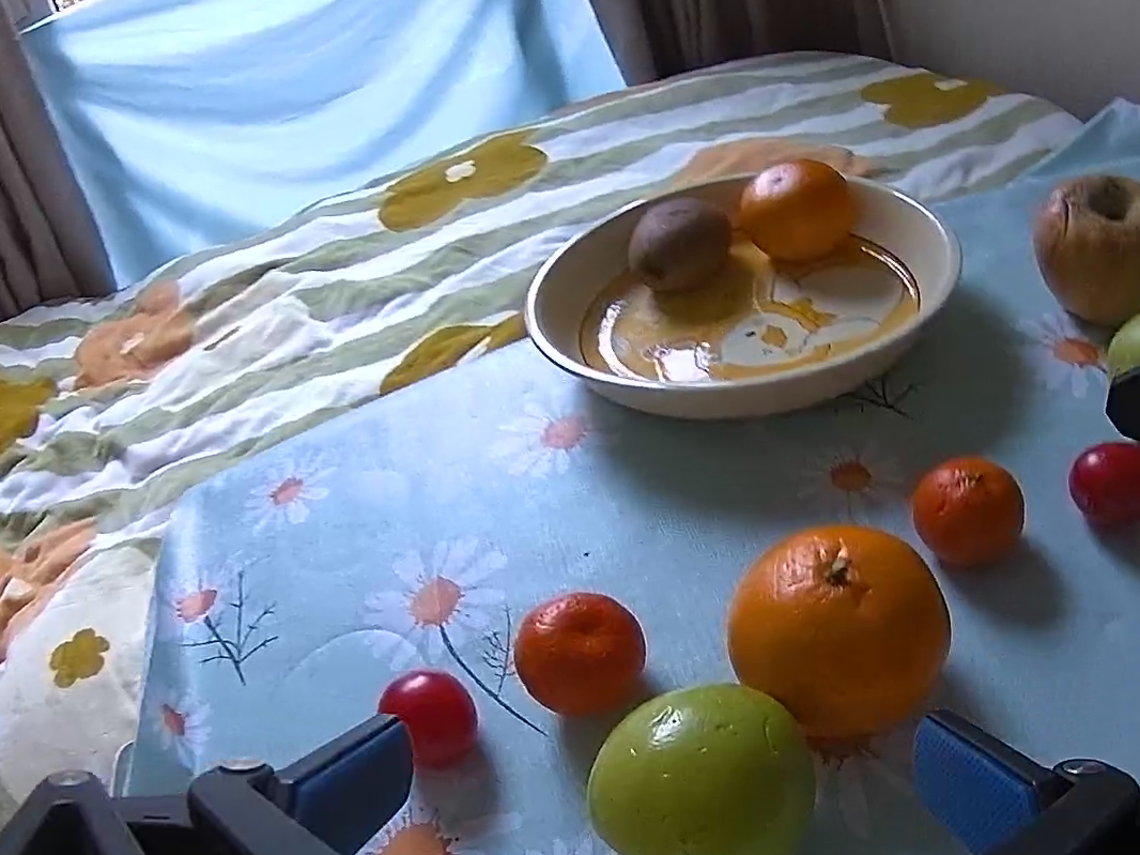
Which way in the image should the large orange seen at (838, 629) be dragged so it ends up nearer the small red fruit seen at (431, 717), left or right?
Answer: left
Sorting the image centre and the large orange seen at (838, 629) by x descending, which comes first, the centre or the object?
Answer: the object
